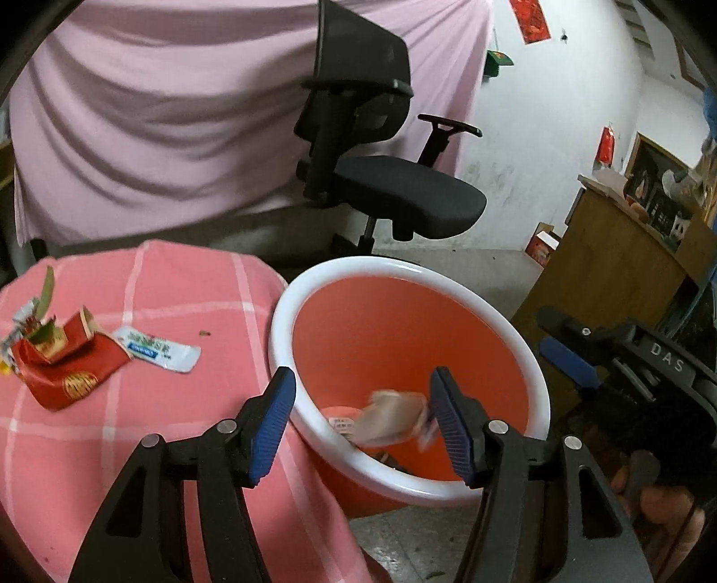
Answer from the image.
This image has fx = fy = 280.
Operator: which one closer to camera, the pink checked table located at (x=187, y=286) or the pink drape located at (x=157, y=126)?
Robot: The pink checked table.
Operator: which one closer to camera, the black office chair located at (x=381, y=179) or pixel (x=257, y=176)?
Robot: The black office chair located at (x=381, y=179).
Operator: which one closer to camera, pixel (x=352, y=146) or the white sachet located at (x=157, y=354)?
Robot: The white sachet located at (x=157, y=354).
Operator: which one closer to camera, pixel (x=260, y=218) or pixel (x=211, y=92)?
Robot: Pixel (x=211, y=92).
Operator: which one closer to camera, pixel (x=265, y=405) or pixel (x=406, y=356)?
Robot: Pixel (x=265, y=405).
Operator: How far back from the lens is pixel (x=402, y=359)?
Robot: Around 36.0 cm.
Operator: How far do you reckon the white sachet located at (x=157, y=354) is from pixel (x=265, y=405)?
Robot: Around 11.8 cm.
